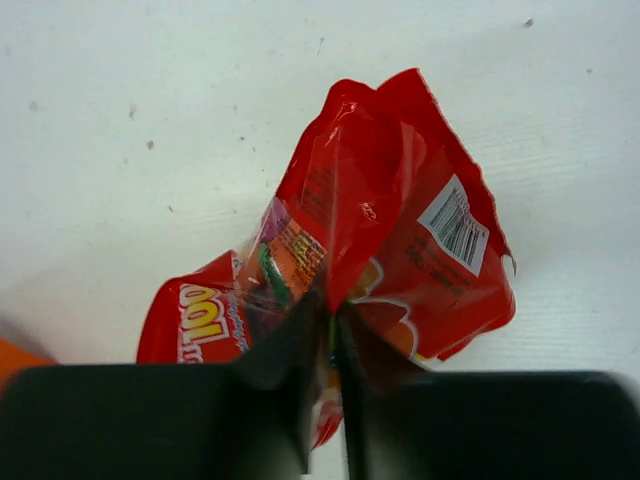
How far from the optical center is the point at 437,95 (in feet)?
0.731

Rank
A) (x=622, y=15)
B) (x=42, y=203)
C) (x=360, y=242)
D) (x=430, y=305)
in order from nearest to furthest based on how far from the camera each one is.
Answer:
(x=360, y=242)
(x=430, y=305)
(x=622, y=15)
(x=42, y=203)

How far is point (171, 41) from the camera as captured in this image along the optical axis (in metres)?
0.262

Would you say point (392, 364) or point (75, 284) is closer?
point (392, 364)

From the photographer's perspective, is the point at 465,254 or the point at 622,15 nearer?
the point at 465,254

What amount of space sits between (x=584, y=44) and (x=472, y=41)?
56 mm

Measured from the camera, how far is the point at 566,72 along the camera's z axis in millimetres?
205

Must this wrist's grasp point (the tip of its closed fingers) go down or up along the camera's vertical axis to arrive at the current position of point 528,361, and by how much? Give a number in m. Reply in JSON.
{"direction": "down", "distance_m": 0.049}

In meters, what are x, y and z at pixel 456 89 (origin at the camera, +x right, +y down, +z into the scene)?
(0.072, -0.088, 0.220)

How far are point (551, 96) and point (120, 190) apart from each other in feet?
0.934

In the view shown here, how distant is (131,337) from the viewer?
11.72 inches

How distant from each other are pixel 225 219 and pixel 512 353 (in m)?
0.198

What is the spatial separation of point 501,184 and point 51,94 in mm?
323

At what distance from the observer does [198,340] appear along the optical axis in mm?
159

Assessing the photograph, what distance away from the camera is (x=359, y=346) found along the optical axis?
92mm

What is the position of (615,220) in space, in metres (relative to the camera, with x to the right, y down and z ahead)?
(0.153, -0.014, 0.207)

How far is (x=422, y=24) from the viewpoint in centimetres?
22.1

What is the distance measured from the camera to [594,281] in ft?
0.699

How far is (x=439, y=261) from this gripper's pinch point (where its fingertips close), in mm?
47

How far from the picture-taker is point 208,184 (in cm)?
26.6

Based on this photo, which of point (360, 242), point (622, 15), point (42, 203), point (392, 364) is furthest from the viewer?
point (42, 203)

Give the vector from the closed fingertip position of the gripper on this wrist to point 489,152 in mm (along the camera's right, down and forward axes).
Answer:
(92, -70, 70)

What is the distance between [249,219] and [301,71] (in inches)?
3.89

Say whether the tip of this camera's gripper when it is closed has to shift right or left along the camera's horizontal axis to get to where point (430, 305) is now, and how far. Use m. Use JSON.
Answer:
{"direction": "right", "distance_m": 0.043}

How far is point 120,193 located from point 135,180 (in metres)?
0.017

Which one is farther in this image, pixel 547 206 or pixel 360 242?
pixel 547 206

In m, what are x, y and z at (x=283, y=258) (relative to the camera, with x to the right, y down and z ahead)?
(-0.017, 0.005, 0.152)
